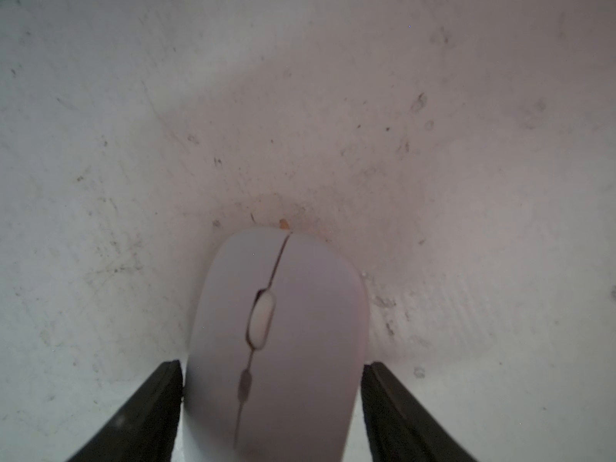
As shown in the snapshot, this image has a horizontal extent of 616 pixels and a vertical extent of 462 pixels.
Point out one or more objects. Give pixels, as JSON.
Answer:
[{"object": "white mouse", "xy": [280, 320]}]

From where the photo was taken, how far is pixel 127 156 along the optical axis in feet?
0.302

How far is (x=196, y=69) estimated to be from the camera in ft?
0.296

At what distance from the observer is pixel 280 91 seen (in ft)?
0.308

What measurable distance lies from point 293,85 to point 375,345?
0.100 metres

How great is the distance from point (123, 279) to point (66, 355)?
43 mm

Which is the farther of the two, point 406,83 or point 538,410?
point 538,410

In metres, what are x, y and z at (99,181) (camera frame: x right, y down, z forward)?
(-0.082, -0.018, 0.092)

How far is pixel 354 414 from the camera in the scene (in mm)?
113

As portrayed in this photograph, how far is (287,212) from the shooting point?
10.0 cm

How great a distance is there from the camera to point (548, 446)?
12.0 centimetres

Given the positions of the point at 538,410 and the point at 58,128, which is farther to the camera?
the point at 538,410

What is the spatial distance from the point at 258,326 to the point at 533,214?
107 mm

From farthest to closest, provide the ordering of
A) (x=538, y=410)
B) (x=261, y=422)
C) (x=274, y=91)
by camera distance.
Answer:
(x=538, y=410) → (x=274, y=91) → (x=261, y=422)

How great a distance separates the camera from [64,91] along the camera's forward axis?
87 mm

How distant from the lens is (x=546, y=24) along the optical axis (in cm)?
9.8

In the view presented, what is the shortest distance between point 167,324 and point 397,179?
107 mm

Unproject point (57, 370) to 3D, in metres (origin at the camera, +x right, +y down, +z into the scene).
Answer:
(-0.110, 0.057, 0.101)
